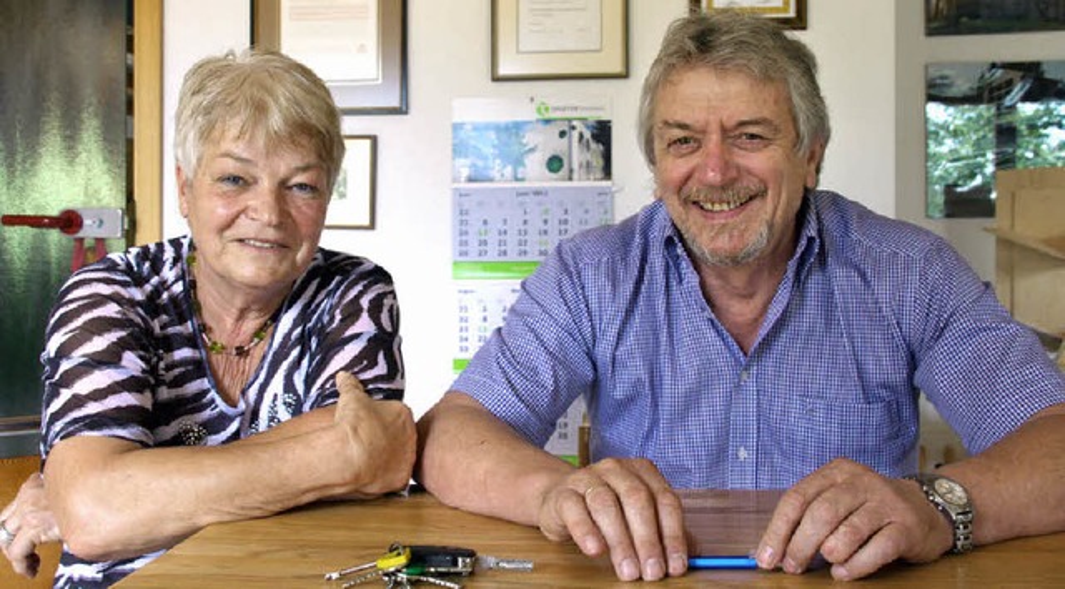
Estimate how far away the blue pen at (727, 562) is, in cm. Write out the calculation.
Opposite edges: (688, 563), (757, 563)
True size across the line of sight ≈ 6.2 cm
Apparent size = 757 - 688 = 69 px
Focal length ≈ 1090 px
Distance from the camera = focal length × true size / apparent size = 1090 × 6.2 / 69 = 97.9 cm
